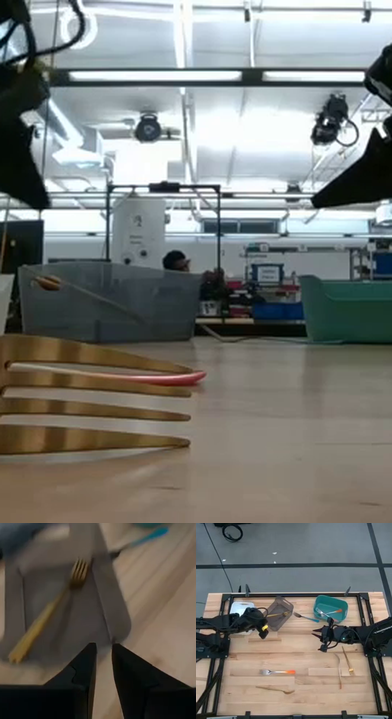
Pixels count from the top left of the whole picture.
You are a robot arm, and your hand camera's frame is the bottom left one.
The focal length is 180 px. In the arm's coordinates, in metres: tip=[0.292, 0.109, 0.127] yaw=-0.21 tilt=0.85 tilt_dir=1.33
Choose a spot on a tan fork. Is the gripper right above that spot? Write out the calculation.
Tan fork: at (48, 610)
Where the gripper would land: (95, 687)
Offset right in the picture ≈ -0.059 m
Offset up in the picture ≈ 0.080 m
Picture right, in the arm's axes = (cos(yaw), sin(yaw)) = (cos(-0.21), sin(-0.21)) = (0.978, -0.208)
Picture up, in the arm's axes = (-sin(yaw), cos(yaw)) = (0.208, 0.978)
Move = offset right · picture right + offset up · picture up = -0.059 · (0.978, -0.208) + 0.080 · (0.208, 0.978) = (-0.041, 0.091) m
Goal = tip + move = (0.292, 0.109) + (-0.041, 0.091) = (0.251, 0.200) m
Length of the move = √((-0.041)² + 0.091²) = 0.100 m
Lined up (within 0.02 m)? 0.100 ≥ 0.02, so no
